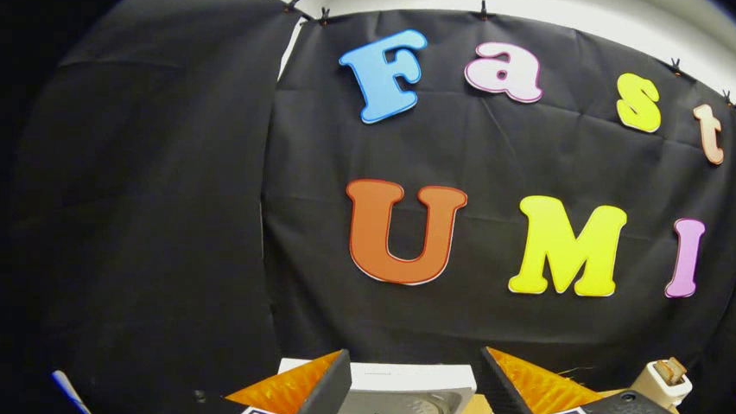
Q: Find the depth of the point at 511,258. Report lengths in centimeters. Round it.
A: 61 cm
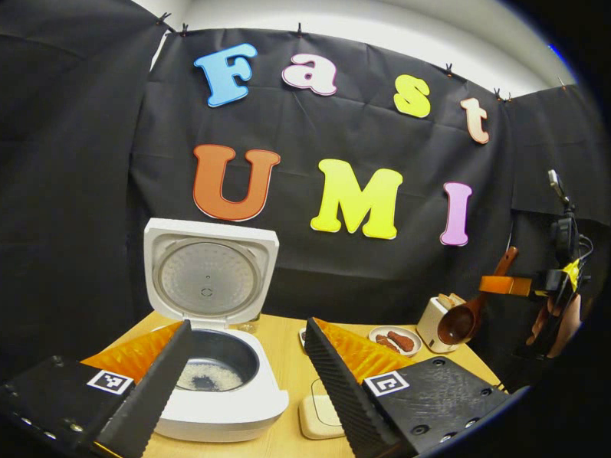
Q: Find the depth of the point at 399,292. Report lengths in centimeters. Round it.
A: 92 cm
